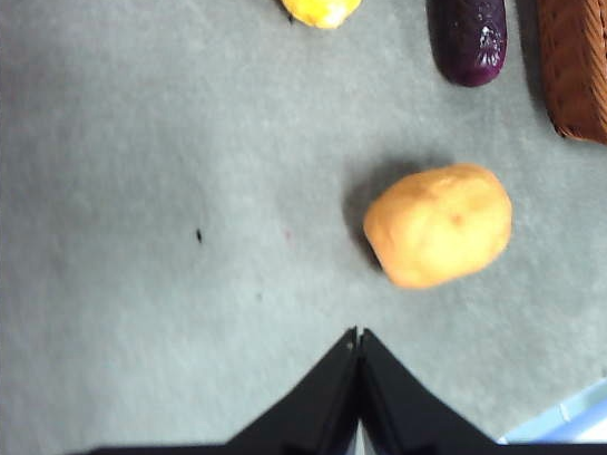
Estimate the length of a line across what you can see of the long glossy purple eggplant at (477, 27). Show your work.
Real span ≈ 4.6 cm
Endpoints: (430, 33), (506, 24)
Apparent span = √((506 - 430)² + (33 - 24)²) = 77 px
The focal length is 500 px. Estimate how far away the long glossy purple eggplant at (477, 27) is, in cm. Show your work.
Depth = focal length × real span / apparent span = 500 × 4.6 / 77 = 29.9 cm
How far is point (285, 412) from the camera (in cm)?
8.8
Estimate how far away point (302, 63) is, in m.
0.262
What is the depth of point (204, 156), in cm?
22.7
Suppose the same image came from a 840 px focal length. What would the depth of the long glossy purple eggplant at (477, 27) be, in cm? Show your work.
Depth = focal length × real span / apparent span = 840 × 4.6 / 77 = 50.2 cm
